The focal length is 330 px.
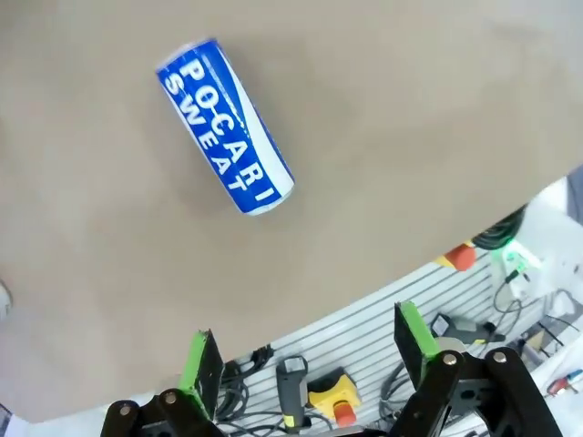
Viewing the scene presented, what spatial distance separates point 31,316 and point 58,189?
0.181 metres

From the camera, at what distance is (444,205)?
0.342m

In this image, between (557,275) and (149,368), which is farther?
(557,275)

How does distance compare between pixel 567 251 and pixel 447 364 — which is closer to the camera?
pixel 447 364

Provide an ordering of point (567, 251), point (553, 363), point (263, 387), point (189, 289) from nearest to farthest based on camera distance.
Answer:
point (189, 289)
point (567, 251)
point (263, 387)
point (553, 363)

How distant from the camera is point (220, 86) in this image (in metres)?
0.212

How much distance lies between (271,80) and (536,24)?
0.348 metres

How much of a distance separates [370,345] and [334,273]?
0.309 metres

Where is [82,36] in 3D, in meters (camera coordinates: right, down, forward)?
(-0.182, -0.163, 0.213)

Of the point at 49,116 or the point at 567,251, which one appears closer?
the point at 49,116

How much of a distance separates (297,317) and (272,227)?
11.6cm

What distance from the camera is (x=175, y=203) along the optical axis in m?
0.288

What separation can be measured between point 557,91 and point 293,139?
37.0 cm

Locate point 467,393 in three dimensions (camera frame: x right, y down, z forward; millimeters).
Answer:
(56, 54, 85)

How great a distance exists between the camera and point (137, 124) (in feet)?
0.835

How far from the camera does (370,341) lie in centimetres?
57.8

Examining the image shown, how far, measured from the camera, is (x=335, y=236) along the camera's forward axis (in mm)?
332

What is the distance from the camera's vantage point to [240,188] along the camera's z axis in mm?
246

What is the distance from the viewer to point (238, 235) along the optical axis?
313 millimetres

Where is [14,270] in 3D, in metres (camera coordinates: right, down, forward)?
(-0.318, 0.054, 0.278)

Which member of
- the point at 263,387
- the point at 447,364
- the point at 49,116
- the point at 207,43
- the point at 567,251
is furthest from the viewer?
the point at 263,387

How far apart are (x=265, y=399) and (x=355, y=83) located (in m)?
0.566

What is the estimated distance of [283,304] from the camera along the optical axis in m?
0.354
